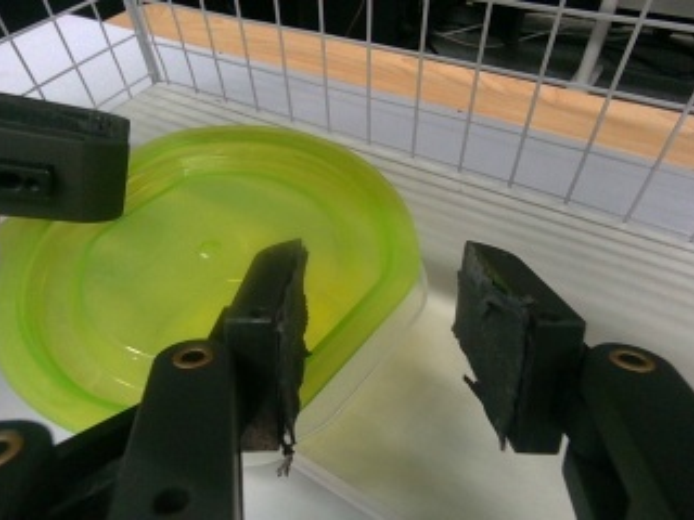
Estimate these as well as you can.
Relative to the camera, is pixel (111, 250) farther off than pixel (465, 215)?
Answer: No.
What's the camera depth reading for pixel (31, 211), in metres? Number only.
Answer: 0.120
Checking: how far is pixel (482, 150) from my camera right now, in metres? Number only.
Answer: 0.256
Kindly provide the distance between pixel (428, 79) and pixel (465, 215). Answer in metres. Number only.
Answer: 0.178
